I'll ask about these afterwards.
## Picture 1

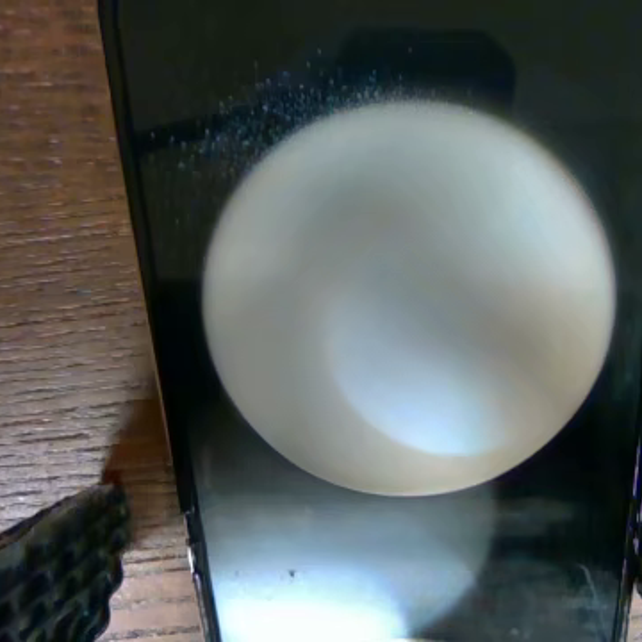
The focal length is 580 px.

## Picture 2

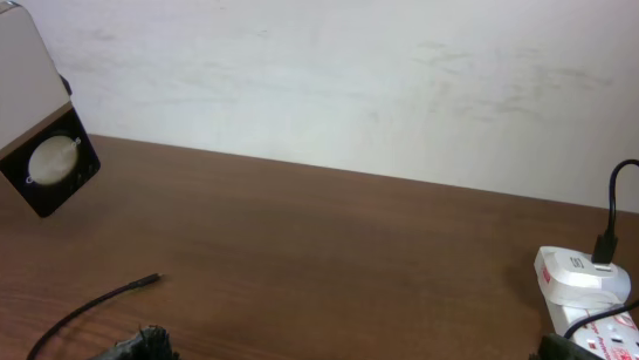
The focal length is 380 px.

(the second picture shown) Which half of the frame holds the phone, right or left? Left.
